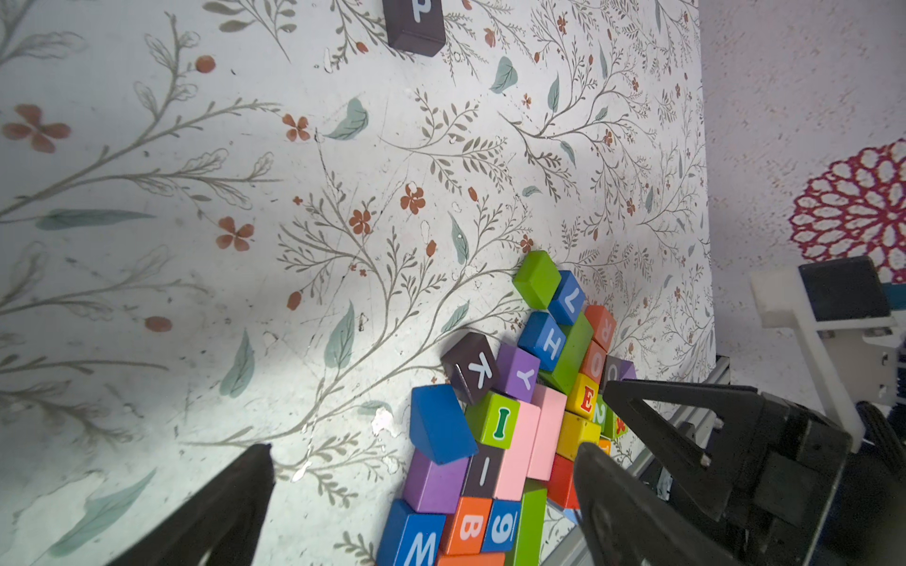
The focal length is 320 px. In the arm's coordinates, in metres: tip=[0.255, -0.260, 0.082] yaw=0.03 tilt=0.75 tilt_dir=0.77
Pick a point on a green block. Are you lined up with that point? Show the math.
Green block: at (536, 281)
Where the gripper would land if lowered vertically: (345, 385)
Error right in the image: about 0.137 m
Error up in the image: about 0.050 m
Image right, in the arm's axes = (cos(yaw), sin(yaw)) = (cos(0.03), sin(0.03)) = (1.000, 0.030)
Image up, in the arm's axes = (-sin(yaw), cos(yaw)) = (-0.030, 1.000)
Move = error right * image right + error up * image up = 0.137 * (1.000, 0.030) + 0.050 * (-0.030, 1.000) = (0.136, 0.054) m
Target = tip + move = (0.255, -0.260) + (0.136, 0.054) = (0.391, -0.206) m
Length of the move = sqrt(0.136^2 + 0.054^2) = 0.146 m
Lined up (within 0.02 m)? 0.146 >= 0.02, so no
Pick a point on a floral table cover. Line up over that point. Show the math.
Floral table cover: at (281, 197)
Where the gripper would land if lowered vertically: (345, 385)
Error right in the image: about -0.029 m
Error up in the image: about 0.087 m
Image right, in the arm's axes = (cos(yaw), sin(yaw)) = (cos(0.03), sin(0.03)) = (1.000, 0.030)
Image up, in the arm's axes = (-sin(yaw), cos(yaw)) = (-0.030, 1.000)
Move = error right * image right + error up * image up = -0.029 * (1.000, 0.030) + 0.087 * (-0.030, 1.000) = (-0.032, 0.086) m
Target = tip + move = (0.255, -0.260) + (-0.032, 0.086) = (0.223, -0.174) m
Length of the move = sqrt((-0.032)^2 + 0.086^2) = 0.092 m
Lined up to begin with (within 0.02 m)? 0.092 >= 0.02, so no
